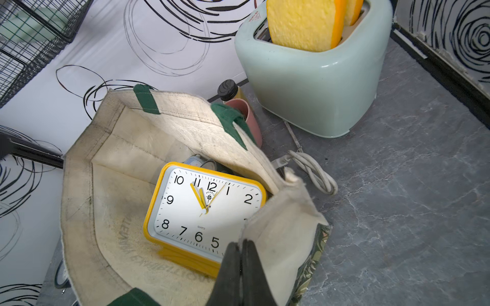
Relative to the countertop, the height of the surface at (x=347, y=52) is 0.163 meters.
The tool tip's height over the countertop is 0.223 meters.
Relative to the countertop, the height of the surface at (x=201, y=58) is 0.091 meters.
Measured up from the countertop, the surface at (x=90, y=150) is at 0.213 meters.
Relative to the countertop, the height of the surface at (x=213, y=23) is 0.141 meters.
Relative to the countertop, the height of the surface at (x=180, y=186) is 0.153 meters.
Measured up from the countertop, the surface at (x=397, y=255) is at 0.000 meters.
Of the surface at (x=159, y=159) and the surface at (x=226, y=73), the surface at (x=226, y=73) is lower.
